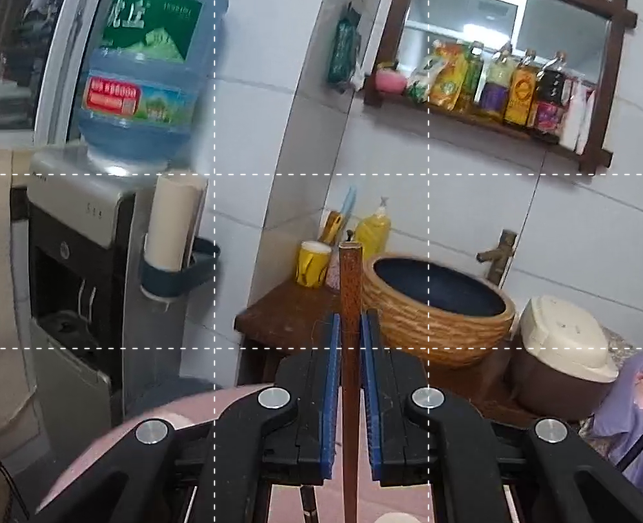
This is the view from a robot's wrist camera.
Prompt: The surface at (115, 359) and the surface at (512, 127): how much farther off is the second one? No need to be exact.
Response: About 17 centimeters.

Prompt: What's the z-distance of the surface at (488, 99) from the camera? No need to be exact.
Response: About 91 centimeters.

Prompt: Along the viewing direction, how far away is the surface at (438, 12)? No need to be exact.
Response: About 96 centimeters.

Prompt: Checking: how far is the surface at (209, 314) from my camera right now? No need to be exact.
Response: About 95 centimeters.

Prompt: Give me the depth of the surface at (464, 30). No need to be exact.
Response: About 95 centimeters.

